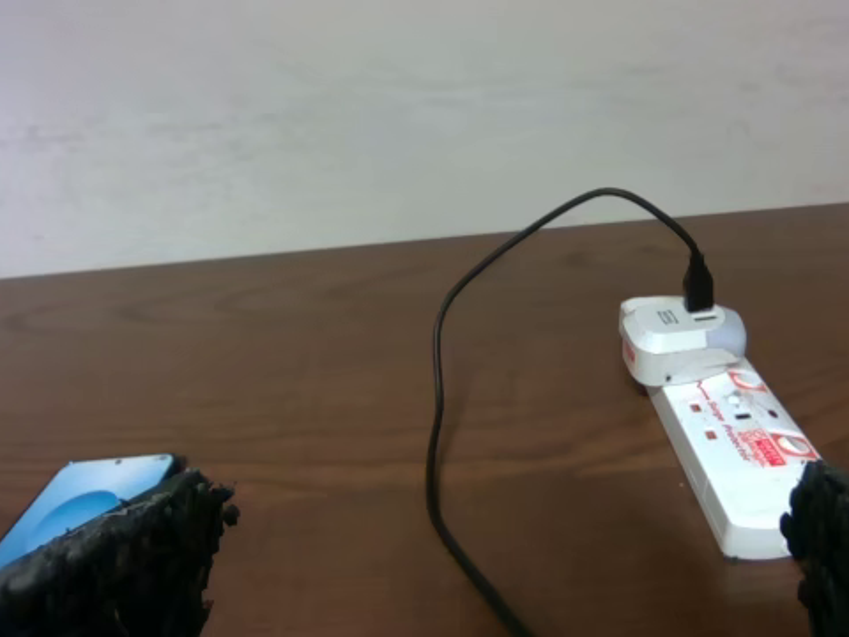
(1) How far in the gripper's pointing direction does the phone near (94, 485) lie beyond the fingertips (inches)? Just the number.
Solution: 7.4
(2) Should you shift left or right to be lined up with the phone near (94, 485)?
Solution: left
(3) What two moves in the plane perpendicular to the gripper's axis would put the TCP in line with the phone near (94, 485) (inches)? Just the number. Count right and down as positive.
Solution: -9.2, 6.2
